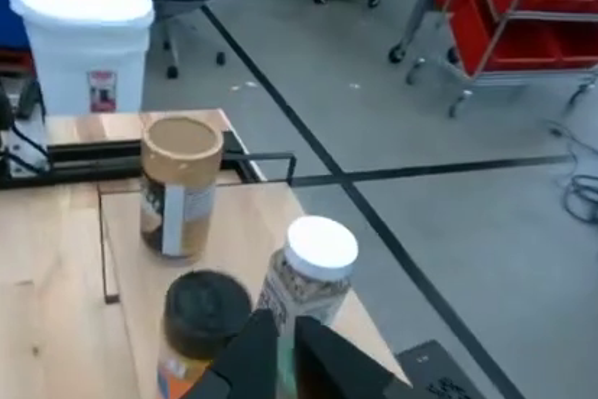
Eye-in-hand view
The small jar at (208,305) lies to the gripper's left.
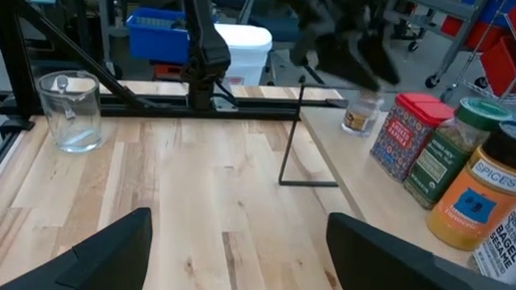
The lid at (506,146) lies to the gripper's right.
